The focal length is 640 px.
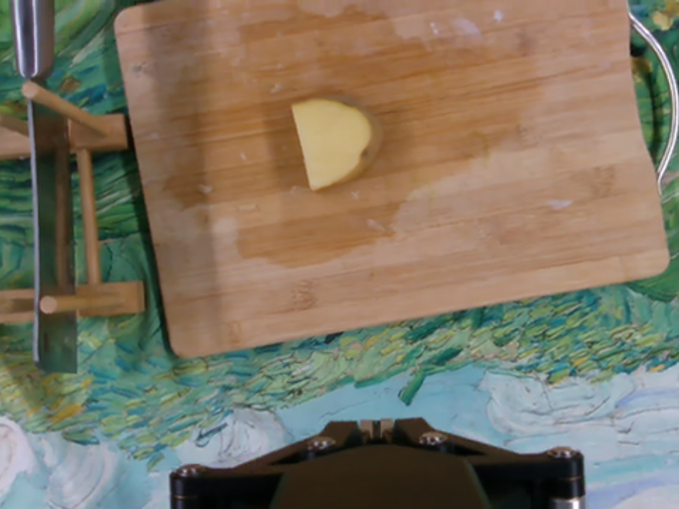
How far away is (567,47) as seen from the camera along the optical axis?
41.6cm

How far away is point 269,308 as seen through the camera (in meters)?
0.431

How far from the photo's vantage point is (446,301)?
0.422m

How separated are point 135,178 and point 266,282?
0.385ft

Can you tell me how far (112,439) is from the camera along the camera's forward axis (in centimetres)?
44.9

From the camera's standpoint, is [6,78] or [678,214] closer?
[678,214]

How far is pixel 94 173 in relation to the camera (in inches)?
17.93

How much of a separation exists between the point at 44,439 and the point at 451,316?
291mm

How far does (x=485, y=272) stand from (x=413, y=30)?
0.550 ft

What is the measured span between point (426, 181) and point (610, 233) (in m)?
0.127

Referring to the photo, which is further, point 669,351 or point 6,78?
point 6,78

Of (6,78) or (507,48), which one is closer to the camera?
(507,48)

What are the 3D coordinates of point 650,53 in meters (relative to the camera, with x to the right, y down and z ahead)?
(0.211, -0.137, 0.425)

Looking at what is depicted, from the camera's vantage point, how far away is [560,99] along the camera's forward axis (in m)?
0.416

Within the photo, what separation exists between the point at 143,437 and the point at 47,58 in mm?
249

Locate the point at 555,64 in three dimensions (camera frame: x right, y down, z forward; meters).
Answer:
(0.143, -0.126, 0.417)

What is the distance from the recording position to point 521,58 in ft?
1.374

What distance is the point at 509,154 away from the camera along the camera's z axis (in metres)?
0.419

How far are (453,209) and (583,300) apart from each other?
0.111 metres

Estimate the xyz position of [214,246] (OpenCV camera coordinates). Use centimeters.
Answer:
(-8.3, -0.5, 43.4)

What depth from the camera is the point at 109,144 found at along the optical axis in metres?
0.441
